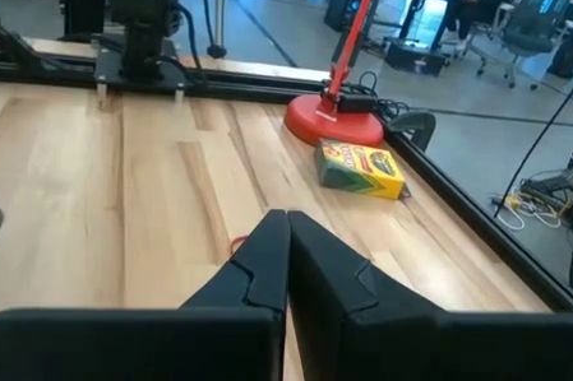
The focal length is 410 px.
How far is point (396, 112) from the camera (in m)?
0.671
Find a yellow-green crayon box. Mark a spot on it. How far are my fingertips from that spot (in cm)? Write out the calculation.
Where the fingertips would meet: pixel (293, 225), depth ≈ 10.9 cm
Yellow-green crayon box: pixel (356, 170), depth ≈ 48.4 cm
Ahead = object depth - fingertip depth = 48.4 - 10.9 = 37.5 cm
Right of the fingertips ≈ 11.1 cm
Down from the fingertips ≈ -0.2 cm
Straight-line distance = √(ahead² + right² + down²) = √(37.5² + 11.1² + (-0.2)²) = 39.1 cm
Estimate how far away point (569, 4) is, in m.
4.027
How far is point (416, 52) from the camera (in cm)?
401.4
